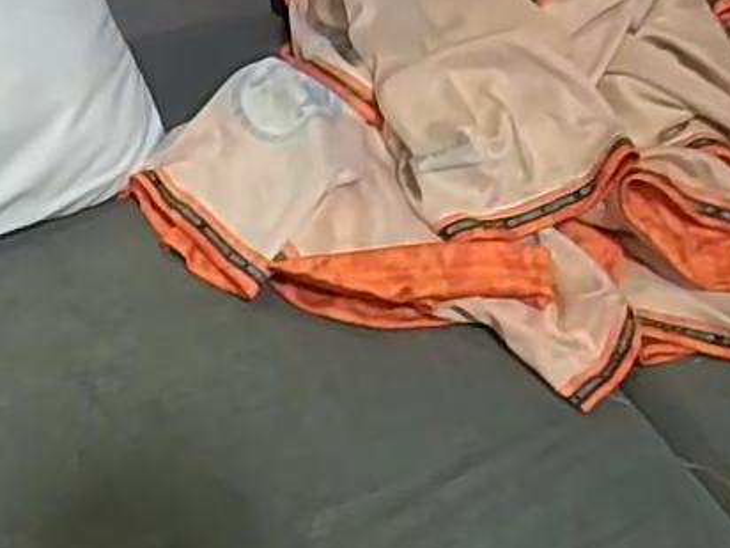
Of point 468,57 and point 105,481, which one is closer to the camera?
point 105,481

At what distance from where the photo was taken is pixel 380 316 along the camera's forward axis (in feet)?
1.912

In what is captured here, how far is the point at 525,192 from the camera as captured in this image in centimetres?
61.6

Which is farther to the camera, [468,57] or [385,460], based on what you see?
[468,57]

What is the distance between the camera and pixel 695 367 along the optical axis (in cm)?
58.5

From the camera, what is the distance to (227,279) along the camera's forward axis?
0.589 metres

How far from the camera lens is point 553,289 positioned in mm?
594

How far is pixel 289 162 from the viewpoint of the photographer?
2.053 feet

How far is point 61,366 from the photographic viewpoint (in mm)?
540

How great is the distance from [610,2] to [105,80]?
13.06 inches

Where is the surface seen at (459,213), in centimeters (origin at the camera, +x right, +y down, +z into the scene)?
(5.5, -3.5, 58.5)

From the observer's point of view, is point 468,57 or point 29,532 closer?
point 29,532

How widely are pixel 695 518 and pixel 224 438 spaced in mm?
249

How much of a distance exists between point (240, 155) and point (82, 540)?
0.869ft

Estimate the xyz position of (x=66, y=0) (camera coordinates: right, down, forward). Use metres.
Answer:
(-0.180, -0.164, 0.601)

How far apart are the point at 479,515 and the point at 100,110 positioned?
1.089 feet

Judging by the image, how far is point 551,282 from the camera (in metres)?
0.594

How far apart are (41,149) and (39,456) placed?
18.6 centimetres

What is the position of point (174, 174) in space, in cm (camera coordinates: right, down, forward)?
(-12.1, -6.3, 63.5)

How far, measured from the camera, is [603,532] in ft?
1.654

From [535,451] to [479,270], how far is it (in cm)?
10.7
